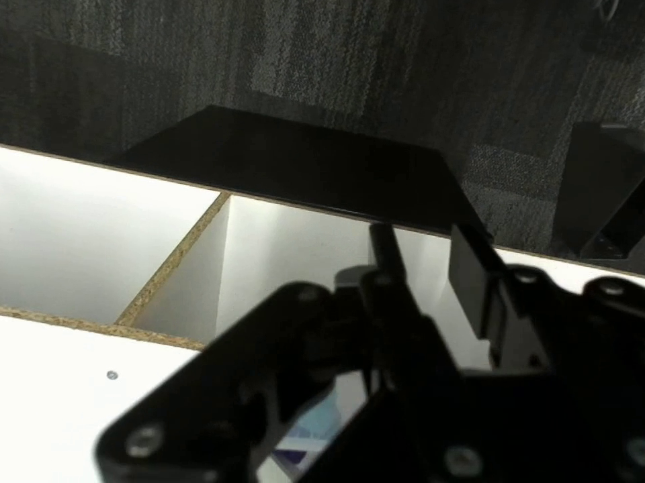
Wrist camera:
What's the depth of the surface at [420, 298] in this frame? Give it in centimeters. approximately 63.5 cm
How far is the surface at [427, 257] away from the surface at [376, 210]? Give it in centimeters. approximately 9.2 cm
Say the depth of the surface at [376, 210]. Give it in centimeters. approximately 64.6 cm
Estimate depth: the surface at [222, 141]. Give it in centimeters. approximately 80.5 cm
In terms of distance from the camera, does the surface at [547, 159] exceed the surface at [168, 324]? yes
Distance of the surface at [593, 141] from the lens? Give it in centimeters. approximately 92.5 cm
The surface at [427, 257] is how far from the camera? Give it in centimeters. approximately 61.0 cm
